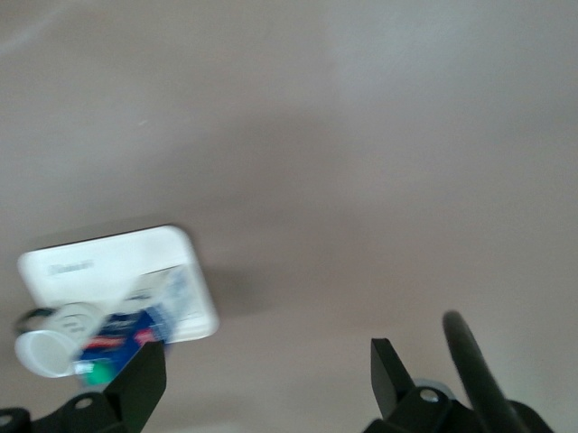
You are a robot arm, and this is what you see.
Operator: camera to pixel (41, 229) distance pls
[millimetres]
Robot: approx. 593 millimeters
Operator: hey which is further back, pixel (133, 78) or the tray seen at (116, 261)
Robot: the tray seen at (116, 261)
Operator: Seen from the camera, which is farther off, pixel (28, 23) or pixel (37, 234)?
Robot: pixel (37, 234)
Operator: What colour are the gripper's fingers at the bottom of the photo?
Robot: The gripper's fingers are black.
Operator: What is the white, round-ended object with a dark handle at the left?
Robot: It looks like a mug
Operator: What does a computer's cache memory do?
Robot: It keeps frequently used data close to the processor so it can be reached quickly.
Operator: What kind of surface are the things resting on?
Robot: A smooth, slightly shiny, plain surface
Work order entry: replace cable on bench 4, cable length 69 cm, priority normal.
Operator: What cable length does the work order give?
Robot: 69 cm
